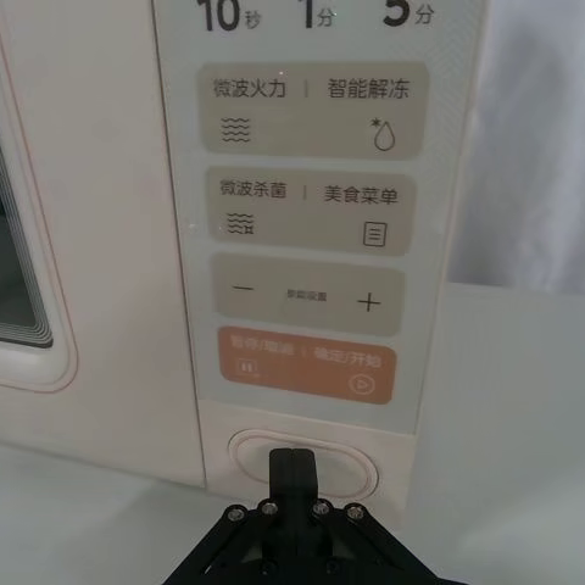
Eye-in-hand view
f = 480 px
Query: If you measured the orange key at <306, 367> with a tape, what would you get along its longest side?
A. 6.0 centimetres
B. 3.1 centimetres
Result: A. 6.0 centimetres
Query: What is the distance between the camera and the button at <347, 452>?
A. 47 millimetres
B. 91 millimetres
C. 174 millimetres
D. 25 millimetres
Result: C. 174 millimetres
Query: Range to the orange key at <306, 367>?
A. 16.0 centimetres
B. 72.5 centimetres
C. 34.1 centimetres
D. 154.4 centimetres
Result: A. 16.0 centimetres
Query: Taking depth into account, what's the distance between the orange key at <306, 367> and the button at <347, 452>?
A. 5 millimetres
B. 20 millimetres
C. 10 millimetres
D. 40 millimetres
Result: D. 40 millimetres
